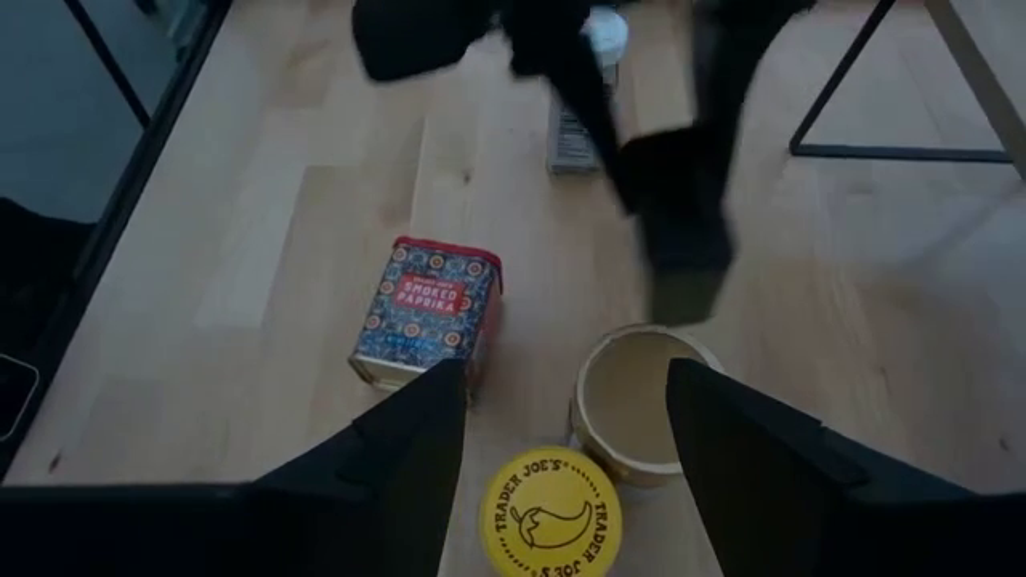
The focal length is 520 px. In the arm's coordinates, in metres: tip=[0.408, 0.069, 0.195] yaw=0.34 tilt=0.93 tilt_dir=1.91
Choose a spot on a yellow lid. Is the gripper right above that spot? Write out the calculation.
Yellow lid: at (550, 513)
Going straight down, the gripper lands at: (548, 475)
Offset right in the image ≈ 0.000 m
Offset up in the image ≈ -0.012 m
Image right, in the arm's axes = (cos(yaw), sin(yaw)) = (cos(0.34), sin(0.34)) = (0.943, 0.333)
Image up, in the arm's axes = (-sin(yaw), cos(yaw)) = (-0.333, 0.943)
Move = offset right * image right + offset up * image up = 0.000 * (0.943, 0.333) + (-0.012) * (-0.333, 0.943) = (0.004, -0.011) m
Target = tip + move = (0.408, 0.069) + (0.004, -0.011) = (0.412, 0.058) m
Length of the move = sqrt(0.004^2 + (-0.011)^2) = 0.012 m
Lined up (within 0.02 m)? 0.012 < 0.02, so yes
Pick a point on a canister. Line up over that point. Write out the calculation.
Canister: at (643, 399)
Going straight down, the gripper lands at: (548, 475)
Offset right in the image ≈ 0.036 m
Offset up in the image ≈ 0.027 m
Image right, in the arm's axes = (cos(yaw), sin(yaw)) = (cos(0.34), sin(0.34)) = (0.943, 0.333)
Image up, in the arm's axes = (-sin(yaw), cos(yaw)) = (-0.333, 0.943)
Move = offset right * image right + offset up * image up = 0.036 * (0.943, 0.333) + 0.027 * (-0.333, 0.943) = (0.025, 0.037) m
Target = tip + move = (0.408, 0.069) + (0.025, 0.037) = (0.433, 0.106) m
Length of the move = sqrt(0.025^2 + 0.037^2) = 0.045 m
Lined up before the move (within 0.02 m)? 0.045 >= 0.02, so no
